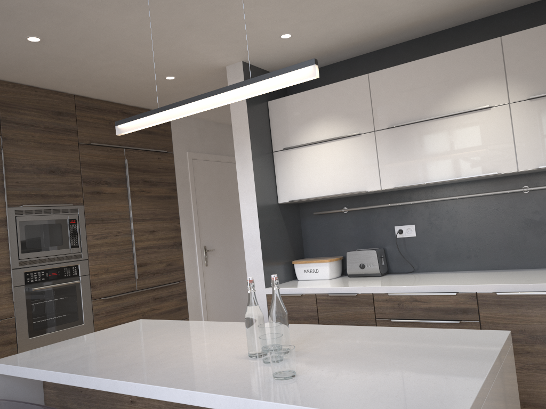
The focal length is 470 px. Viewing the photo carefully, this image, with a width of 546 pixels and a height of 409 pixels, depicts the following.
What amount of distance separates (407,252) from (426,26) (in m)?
1.55

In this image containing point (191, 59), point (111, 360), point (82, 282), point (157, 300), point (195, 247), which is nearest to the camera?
point (111, 360)

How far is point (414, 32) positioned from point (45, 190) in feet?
9.41

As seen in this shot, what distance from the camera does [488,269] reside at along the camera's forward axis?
3105mm

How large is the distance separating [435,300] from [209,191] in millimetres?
2906

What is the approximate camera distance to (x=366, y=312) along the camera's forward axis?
9.65 feet

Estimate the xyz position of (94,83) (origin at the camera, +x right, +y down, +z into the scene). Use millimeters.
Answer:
(-1356, -918, 3596)

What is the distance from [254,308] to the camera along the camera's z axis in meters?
1.59

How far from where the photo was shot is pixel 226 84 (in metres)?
3.96

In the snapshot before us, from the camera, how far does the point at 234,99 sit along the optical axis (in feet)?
5.62

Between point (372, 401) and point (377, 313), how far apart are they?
1.85 m

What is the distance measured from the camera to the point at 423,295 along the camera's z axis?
9.00 ft

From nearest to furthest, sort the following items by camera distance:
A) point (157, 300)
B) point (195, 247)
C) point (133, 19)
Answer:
1. point (133, 19)
2. point (157, 300)
3. point (195, 247)

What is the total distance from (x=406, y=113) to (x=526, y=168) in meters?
0.79

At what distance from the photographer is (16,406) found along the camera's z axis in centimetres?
186

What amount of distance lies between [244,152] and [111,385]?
7.14 ft

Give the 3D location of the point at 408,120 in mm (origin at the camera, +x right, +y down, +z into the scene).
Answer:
(877, -543, 3058)

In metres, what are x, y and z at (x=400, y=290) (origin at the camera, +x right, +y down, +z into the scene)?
(0.76, 0.51, 2.82)

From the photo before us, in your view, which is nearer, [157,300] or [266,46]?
[266,46]

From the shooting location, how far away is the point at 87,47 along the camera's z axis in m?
2.92

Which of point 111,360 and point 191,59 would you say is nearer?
point 111,360

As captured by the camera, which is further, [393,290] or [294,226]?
[294,226]

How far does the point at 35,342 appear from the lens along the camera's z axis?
3.31 meters
